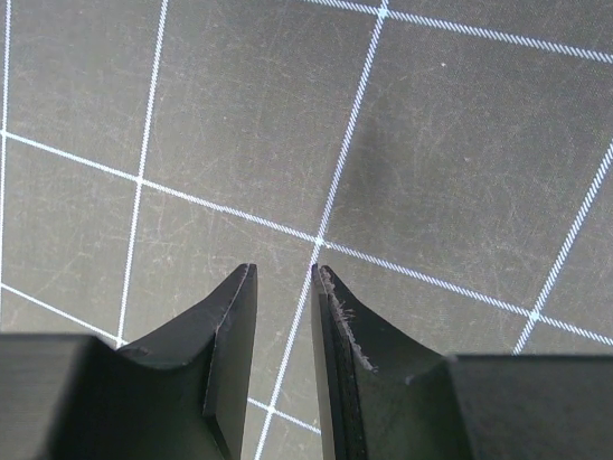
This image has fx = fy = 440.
[INFO] nearer to lens (pixel column 361, row 329 / pixel column 74, row 190): pixel column 361, row 329
[INFO] straight-line distance pixel column 490, row 73 to pixel column 361, row 329: 0.14 m
[INFO] greater camera distance (pixel column 500, row 124, pixel column 274, row 232): pixel column 274, row 232
[INFO] direct distance pixel column 274, row 232–pixel column 74, row 190: 0.13 m
[INFO] pixel column 125, row 227 z-depth: 0.26 m
[INFO] pixel column 490, row 73 z-depth: 0.18 m
[INFO] 3D distance between pixel column 125, row 227 and pixel column 162, row 55: 0.10 m
[INFO] pixel column 162, row 55 depth: 0.22 m
